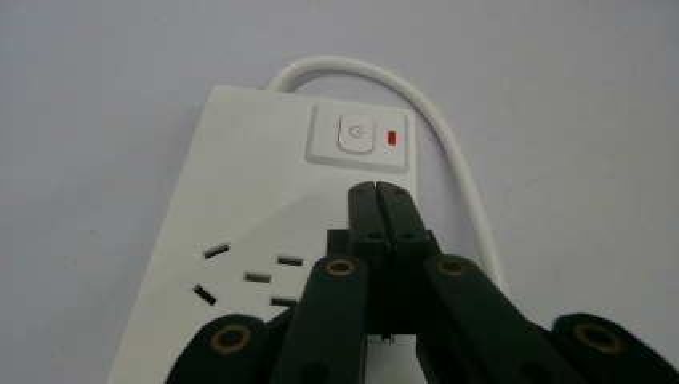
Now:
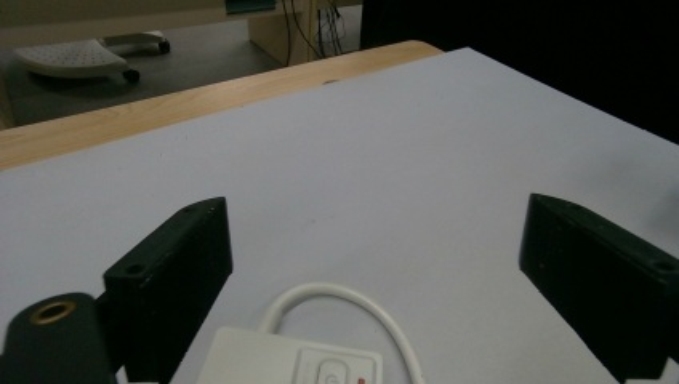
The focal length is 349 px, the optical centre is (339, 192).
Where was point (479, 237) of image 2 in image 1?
[522, 19]
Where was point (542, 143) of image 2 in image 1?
out of view
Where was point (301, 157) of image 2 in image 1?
out of view
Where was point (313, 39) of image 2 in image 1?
out of view
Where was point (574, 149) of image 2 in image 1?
out of view
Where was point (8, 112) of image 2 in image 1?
out of view
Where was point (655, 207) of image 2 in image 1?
out of view
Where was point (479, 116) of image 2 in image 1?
out of view
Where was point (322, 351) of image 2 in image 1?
[343, 106]
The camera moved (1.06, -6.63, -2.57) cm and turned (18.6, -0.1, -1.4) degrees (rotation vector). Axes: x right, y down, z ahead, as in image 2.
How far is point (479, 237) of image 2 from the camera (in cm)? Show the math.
Match in image 1: (522, 19)
Lens distortion: small
Corrected for the turn = (522, 19) rotated by (-18.6, 0.1, 1.4) degrees = (508, 148)
Shift in y = 148 - 237 = -89 px
Pixels from centre = 148 - 192 = -44 px
Depth = (focal length × move down - pixels from centre × move ahead) / shift = (349 × (-6.63) - (-44) × (-2.57)) / (-89) = (-2313.87 - 113.08) / (-89) = -2426.95 / (-89) = 27.3 cm
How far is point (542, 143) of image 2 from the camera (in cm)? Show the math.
Match in image 1: out of view, so can't triangulate
Depth ≈ 37.3 cm
